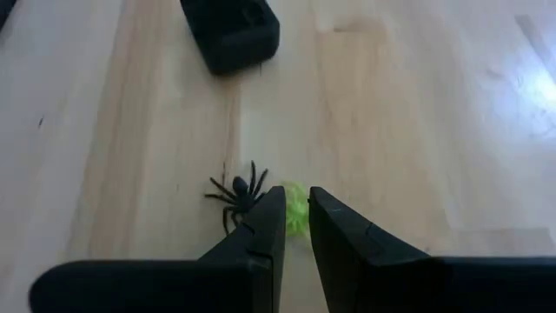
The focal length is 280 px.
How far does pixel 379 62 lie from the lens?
16.1 cm

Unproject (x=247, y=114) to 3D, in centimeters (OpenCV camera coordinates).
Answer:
(-1.5, -2.1, 14.3)

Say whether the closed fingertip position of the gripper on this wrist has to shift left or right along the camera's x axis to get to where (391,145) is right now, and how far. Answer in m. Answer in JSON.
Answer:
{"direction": "right", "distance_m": 0.045}

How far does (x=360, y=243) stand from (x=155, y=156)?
0.336ft

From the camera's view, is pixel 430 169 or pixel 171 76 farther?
pixel 171 76

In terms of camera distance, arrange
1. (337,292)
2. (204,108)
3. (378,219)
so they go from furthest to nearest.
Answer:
(204,108)
(378,219)
(337,292)

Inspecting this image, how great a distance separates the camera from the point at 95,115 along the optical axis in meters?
0.140

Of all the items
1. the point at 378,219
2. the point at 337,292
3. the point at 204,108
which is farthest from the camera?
the point at 204,108

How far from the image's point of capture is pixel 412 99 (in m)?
0.150

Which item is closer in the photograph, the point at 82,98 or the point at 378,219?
the point at 378,219

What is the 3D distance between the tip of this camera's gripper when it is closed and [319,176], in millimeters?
24

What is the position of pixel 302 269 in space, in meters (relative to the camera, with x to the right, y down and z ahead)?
(0.010, 0.044, 0.111)

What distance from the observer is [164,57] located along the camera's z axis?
15.8 centimetres

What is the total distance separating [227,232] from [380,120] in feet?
0.303

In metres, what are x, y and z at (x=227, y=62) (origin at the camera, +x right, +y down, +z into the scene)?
(-0.025, -0.047, 0.140)

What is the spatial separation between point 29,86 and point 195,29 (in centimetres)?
9.2

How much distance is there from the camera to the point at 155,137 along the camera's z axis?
0.136m

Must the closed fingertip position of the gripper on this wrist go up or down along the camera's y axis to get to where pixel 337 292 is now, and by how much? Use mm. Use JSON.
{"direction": "down", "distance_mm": 19}

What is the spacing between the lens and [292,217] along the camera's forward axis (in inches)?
4.67

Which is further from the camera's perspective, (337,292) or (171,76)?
(171,76)

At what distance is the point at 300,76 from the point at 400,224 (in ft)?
0.295

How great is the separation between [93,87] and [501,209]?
8.15 inches

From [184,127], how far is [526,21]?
0.223 metres

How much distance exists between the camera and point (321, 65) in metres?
0.159

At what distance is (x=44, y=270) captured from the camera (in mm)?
107

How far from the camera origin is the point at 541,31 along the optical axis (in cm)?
17.7

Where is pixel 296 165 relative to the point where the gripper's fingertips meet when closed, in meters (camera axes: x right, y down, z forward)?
(-0.001, -0.014, 0.022)
